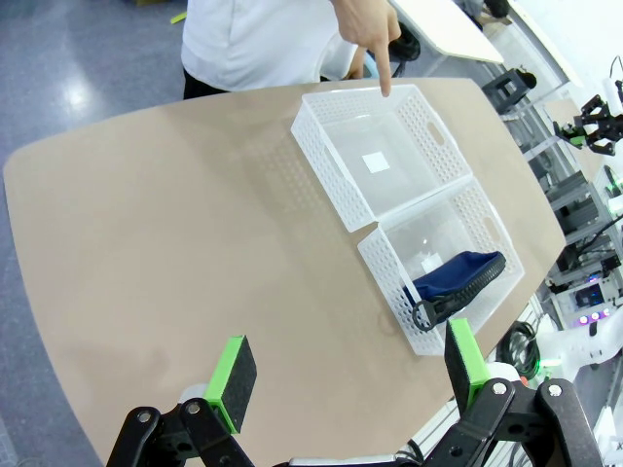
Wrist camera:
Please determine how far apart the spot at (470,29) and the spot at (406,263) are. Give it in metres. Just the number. 1.260
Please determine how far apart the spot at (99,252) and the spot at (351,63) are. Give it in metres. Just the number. 0.647
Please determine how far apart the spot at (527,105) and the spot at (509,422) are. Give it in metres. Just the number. 3.972
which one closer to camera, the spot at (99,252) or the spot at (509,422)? spot at (509,422)
